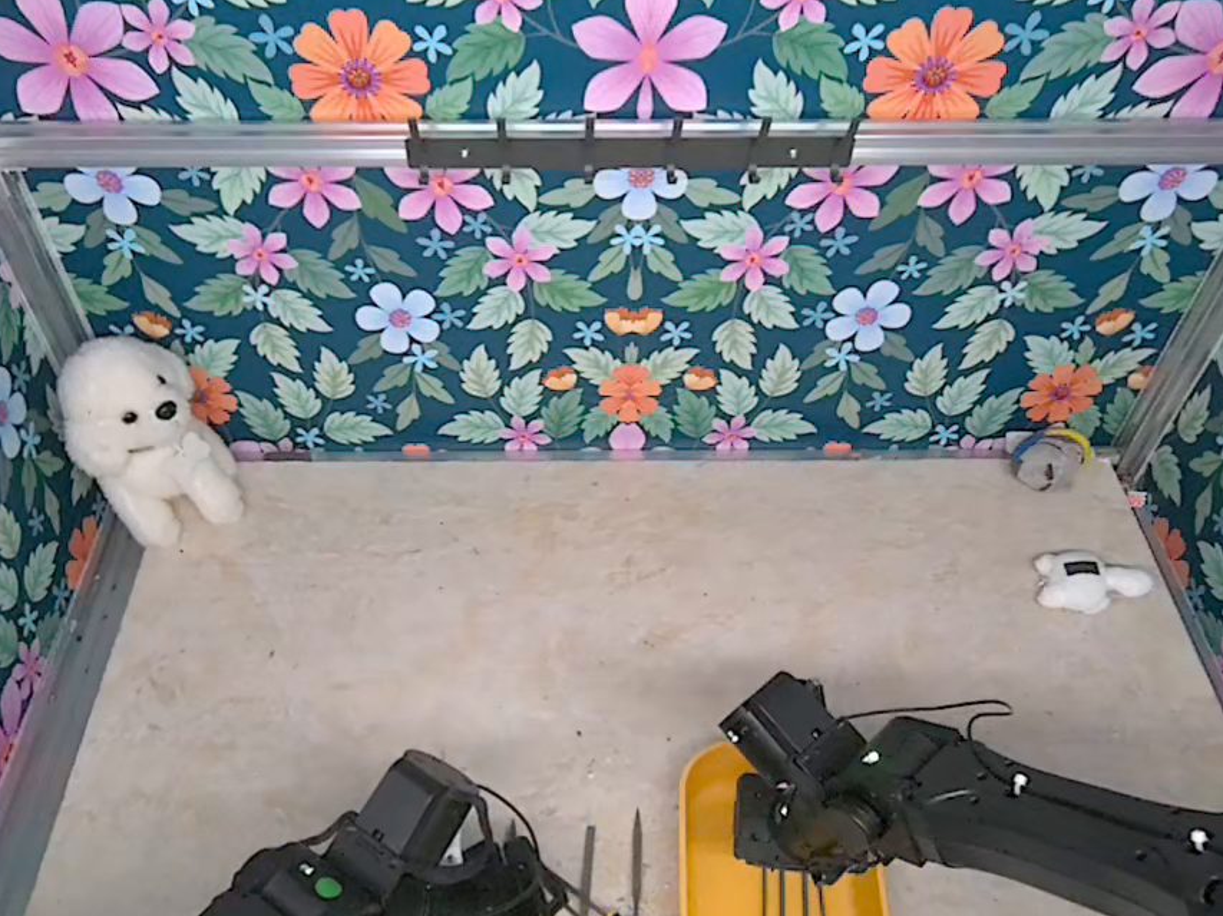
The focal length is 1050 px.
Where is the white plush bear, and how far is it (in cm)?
(154, 462), 108.8 cm
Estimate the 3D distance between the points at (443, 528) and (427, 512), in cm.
3.2
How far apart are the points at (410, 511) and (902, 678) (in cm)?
55.8
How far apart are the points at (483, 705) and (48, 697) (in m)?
0.46
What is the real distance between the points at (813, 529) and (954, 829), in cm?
61.8
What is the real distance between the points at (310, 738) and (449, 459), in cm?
40.4
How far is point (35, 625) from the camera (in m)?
1.09
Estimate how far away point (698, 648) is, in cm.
107.6
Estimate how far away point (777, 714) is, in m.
0.70
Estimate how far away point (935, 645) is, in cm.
106.9
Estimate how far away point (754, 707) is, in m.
0.71
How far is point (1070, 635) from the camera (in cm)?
108.4
